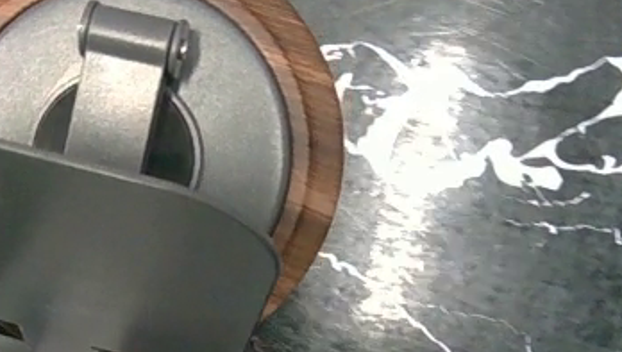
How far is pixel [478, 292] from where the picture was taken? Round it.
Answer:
It's 18 centimetres away.
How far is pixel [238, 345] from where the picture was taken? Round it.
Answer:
It's 12 centimetres away.
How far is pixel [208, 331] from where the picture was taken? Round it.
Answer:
It's 12 centimetres away.
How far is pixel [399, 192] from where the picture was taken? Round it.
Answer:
It's 18 centimetres away.
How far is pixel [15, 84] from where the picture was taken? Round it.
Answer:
It's 15 centimetres away.
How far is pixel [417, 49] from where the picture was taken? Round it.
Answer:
It's 18 centimetres away.
